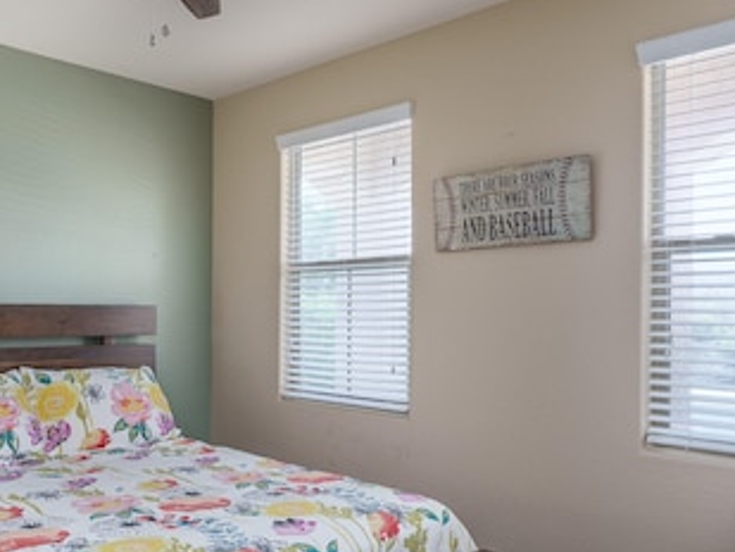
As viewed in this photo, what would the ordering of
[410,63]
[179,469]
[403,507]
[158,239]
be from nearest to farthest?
[403,507], [179,469], [410,63], [158,239]

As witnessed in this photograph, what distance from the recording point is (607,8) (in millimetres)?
2822

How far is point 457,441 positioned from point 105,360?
70.8 inches

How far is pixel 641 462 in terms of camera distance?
8.56ft

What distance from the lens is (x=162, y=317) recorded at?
4003mm

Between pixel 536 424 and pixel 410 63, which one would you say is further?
pixel 410 63

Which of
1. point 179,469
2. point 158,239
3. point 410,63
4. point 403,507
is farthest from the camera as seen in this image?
point 158,239

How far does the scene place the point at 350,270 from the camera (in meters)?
3.62

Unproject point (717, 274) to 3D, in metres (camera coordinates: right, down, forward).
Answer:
(1.14, 0.01, 2.56)

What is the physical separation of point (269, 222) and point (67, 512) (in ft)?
7.16

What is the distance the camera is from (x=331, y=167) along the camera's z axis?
12.3 feet

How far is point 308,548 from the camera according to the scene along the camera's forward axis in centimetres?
191

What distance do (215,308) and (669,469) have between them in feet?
8.54

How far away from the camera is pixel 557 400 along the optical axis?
282 cm

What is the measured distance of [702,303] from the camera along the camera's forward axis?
2589 mm

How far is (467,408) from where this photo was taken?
3.08 meters

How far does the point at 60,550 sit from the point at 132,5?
87.3 inches

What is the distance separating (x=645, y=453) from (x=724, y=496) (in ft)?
0.88

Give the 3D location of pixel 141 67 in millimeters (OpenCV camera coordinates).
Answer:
(-1172, -1059, 3715)

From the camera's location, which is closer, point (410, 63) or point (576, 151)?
point (576, 151)

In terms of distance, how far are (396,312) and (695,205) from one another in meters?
1.32

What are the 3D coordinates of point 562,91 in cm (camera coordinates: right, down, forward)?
(72, -68, 290)
